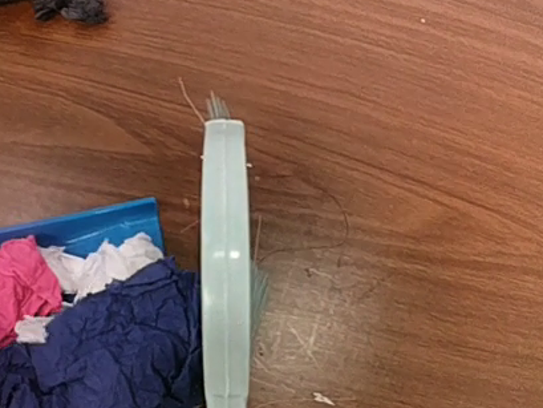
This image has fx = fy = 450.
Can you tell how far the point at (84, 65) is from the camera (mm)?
around 235 millimetres
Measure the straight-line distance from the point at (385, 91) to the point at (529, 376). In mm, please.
around 165 millimetres
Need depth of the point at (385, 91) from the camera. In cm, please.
around 24 centimetres
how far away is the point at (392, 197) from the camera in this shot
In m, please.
around 0.21 metres
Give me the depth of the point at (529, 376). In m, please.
around 0.19 metres
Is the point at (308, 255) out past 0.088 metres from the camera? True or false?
true
